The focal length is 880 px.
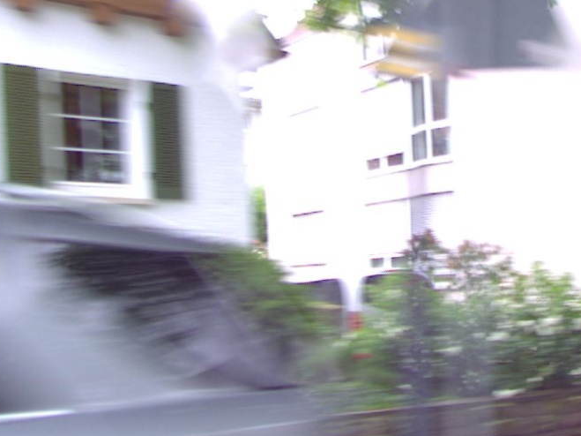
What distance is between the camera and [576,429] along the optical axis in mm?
8661

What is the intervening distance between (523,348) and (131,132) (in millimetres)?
5042

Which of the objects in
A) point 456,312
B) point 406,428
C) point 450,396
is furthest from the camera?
point 456,312

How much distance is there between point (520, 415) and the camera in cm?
825

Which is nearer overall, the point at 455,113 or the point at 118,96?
the point at 118,96

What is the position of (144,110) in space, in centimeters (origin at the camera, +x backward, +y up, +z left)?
(-1048, 116, 159)

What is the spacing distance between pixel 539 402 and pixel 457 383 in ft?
5.07

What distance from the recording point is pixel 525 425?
8.26m

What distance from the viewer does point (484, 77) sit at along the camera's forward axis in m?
2.87

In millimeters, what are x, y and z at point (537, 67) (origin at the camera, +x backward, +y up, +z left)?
(-2804, 472, -809)

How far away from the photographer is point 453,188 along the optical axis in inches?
744

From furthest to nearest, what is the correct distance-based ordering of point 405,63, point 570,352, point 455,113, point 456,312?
1. point 455,113
2. point 456,312
3. point 570,352
4. point 405,63

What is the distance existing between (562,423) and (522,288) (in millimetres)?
3385

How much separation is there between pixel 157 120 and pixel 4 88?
1624 millimetres

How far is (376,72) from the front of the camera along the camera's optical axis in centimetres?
313

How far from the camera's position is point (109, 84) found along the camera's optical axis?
1046cm

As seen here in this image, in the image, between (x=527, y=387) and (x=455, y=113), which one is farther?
(x=455, y=113)

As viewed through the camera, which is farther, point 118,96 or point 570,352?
point 118,96

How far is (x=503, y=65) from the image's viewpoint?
2886 millimetres

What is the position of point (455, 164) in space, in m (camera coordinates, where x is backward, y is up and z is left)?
(-18.75, 1.12, -3.60)

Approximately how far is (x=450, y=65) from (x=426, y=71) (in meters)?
0.10

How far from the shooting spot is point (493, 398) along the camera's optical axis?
812 centimetres

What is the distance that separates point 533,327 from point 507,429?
3.54 feet
